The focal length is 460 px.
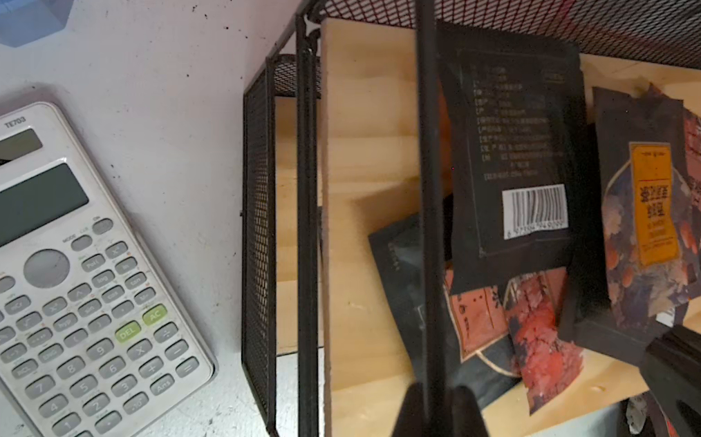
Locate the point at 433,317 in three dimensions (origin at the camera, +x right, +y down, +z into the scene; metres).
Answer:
(0.016, 0.016, 0.086)

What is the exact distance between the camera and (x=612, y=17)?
0.148 meters

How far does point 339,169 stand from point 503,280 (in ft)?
0.235

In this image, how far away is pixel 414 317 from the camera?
0.171 meters

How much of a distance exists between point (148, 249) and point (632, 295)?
10.26 inches

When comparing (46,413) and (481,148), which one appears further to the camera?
(46,413)

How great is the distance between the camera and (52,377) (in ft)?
0.929

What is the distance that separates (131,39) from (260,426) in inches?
9.27

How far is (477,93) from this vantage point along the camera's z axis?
0.529ft

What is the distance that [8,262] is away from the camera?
0.892 ft

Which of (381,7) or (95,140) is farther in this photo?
(95,140)

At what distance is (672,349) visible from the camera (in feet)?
0.459

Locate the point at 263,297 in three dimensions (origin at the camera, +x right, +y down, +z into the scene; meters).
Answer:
(-0.038, 0.033, 0.231)

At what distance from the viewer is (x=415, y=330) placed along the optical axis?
0.173m

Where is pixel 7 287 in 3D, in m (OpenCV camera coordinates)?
(-0.169, 0.029, 0.273)

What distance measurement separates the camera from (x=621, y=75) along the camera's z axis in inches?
7.72

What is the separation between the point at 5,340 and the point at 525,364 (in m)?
0.257

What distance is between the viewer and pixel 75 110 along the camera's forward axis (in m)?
0.282

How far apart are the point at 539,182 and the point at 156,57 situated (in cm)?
23.7

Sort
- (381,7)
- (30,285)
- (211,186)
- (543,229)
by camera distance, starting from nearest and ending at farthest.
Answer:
(381,7), (543,229), (30,285), (211,186)

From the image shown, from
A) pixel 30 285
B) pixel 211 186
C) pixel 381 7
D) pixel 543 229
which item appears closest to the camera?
pixel 381 7

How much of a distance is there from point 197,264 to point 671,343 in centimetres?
25.8
